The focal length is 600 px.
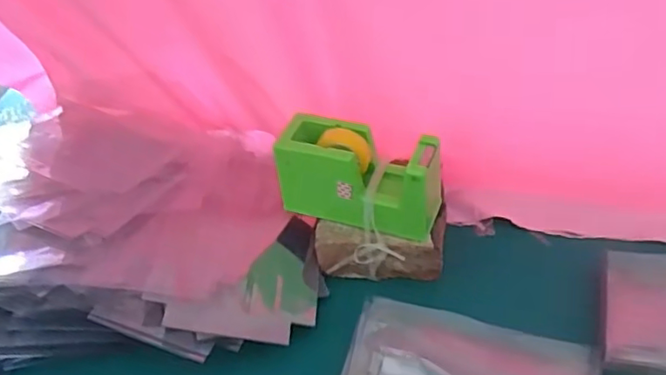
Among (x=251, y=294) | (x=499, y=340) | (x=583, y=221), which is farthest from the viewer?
(x=583, y=221)

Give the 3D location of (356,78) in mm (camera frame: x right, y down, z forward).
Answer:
(22, -104, 570)

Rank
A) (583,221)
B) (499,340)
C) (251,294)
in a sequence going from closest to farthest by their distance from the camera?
(499,340)
(251,294)
(583,221)

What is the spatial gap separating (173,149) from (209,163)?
49mm

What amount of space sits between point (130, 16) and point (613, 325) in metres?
0.512

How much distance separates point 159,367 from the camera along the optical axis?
0.558 m

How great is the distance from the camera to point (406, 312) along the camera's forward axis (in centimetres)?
46.5

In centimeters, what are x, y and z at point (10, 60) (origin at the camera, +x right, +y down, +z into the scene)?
(-33.3, -13.1, 61.6)

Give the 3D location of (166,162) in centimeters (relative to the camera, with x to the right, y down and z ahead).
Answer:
(-15.9, -2.4, 56.8)

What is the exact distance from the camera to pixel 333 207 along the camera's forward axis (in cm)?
49.4

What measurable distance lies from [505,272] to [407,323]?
125 mm

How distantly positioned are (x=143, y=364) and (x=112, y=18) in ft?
1.094

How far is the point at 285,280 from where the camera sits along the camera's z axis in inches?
20.87

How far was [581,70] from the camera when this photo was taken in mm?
562

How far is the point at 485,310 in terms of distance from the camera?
51.8cm

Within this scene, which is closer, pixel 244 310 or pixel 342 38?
pixel 244 310

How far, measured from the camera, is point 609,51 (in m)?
0.549

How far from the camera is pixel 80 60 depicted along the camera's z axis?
2.048 ft

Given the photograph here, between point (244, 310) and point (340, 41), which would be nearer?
point (244, 310)

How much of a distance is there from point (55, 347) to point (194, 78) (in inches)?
11.16

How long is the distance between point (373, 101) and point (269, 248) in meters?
0.173

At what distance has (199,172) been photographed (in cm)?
55.7

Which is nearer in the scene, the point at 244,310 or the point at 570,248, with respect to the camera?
the point at 244,310
